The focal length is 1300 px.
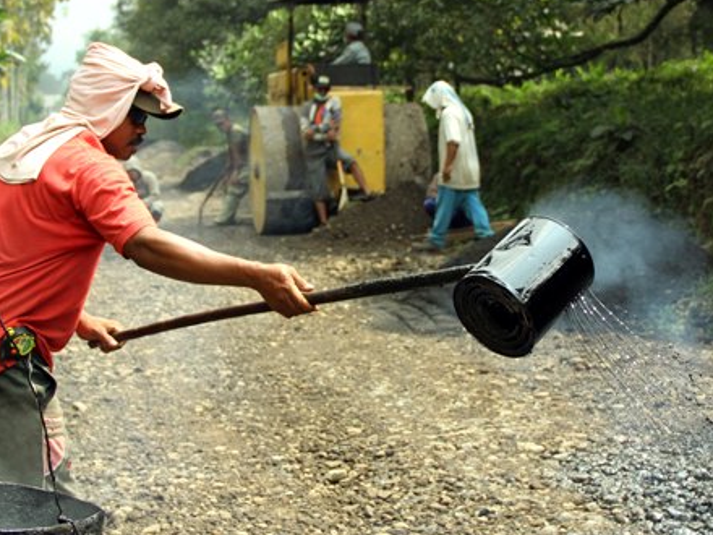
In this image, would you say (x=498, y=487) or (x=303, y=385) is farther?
(x=303, y=385)

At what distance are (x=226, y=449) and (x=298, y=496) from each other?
89 centimetres

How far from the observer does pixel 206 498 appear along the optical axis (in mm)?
5698

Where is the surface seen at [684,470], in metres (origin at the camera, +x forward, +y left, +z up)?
(5.61, -1.42, -0.88)

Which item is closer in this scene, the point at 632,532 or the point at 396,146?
the point at 632,532

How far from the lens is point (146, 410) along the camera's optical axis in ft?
24.0

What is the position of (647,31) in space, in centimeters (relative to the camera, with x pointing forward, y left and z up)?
(1551, -344, 279)

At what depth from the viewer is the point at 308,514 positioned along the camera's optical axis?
5.46 meters

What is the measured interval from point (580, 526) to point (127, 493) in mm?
2033

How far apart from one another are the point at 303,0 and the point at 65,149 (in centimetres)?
1346

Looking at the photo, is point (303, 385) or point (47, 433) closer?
point (47, 433)

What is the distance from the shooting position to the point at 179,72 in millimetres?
41281

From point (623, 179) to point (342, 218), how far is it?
4103 millimetres

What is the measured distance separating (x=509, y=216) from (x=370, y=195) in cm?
207

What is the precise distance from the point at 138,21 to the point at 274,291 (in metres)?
40.9

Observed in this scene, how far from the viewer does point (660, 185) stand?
11.7 m

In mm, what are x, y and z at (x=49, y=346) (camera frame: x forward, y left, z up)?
(3692, 877, -224)

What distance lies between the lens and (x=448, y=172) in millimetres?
12322

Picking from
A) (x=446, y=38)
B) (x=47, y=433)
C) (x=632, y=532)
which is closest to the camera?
(x=47, y=433)

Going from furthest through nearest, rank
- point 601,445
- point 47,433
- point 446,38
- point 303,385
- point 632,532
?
point 446,38 → point 303,385 → point 601,445 → point 632,532 → point 47,433

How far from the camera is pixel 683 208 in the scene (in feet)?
37.2

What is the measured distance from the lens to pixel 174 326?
4034 millimetres

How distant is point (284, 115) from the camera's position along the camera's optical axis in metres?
15.6
